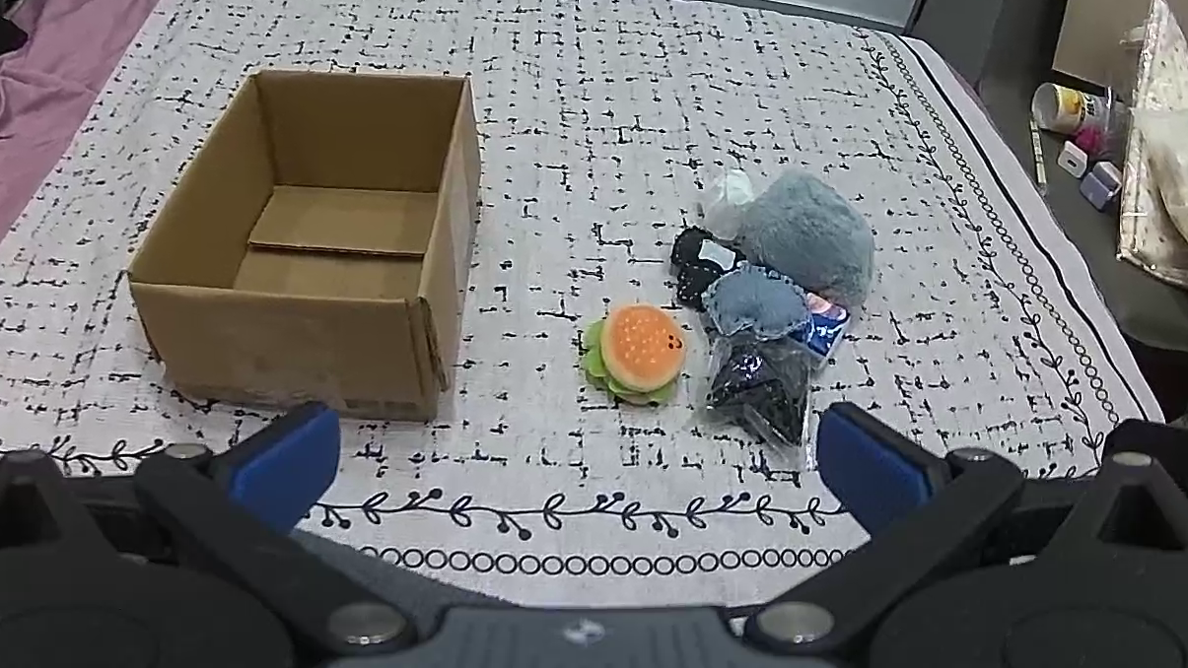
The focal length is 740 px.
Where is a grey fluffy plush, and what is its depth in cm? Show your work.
Pixel: (802, 227)
Edge pixels: (753, 202), (874, 266)
Size in the image = √((874 − 753)² + (266 − 202)²) = 137 px
Actual size ≈ 9.2 cm
Depth = focal length × actual size ÷ size in the image = 740 × 9.2 ÷ 137 = 49.7 cm
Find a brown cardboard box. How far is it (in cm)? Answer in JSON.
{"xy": [304, 262], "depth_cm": 44.9}
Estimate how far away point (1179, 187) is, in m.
0.587
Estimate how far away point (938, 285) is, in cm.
52.0
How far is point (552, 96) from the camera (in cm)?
63.2
